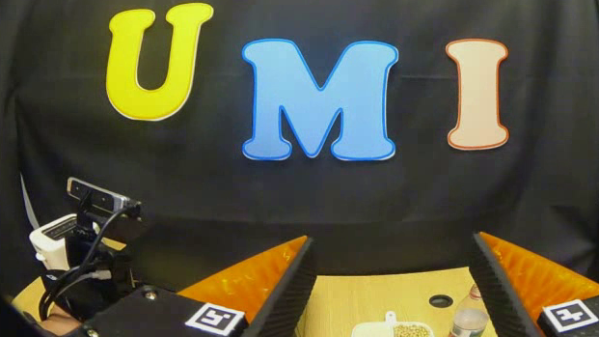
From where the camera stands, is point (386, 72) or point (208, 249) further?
point (208, 249)

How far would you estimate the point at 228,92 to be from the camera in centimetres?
66.9

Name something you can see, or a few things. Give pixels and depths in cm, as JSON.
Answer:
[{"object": "plastic bottle", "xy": [466, 322], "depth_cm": 38.8}]

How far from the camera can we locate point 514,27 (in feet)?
1.772

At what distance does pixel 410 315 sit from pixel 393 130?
1.540 feet

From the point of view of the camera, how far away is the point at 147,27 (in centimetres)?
63.0

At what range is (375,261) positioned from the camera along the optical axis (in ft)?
2.424

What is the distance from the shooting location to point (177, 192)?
2.440 ft

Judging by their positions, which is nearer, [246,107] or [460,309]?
[460,309]

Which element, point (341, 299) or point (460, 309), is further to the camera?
point (341, 299)

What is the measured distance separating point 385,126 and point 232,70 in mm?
371

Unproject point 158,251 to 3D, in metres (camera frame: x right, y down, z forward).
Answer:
(-0.404, 0.273, 0.770)

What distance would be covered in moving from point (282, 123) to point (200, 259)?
48.2cm

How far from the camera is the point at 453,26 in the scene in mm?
568

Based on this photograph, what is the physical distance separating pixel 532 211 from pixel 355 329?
22.17 inches

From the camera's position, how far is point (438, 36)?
58.0 cm

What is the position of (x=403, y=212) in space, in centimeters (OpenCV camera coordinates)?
(23.9, 12.6, 70.0)

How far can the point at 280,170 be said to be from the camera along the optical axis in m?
0.708
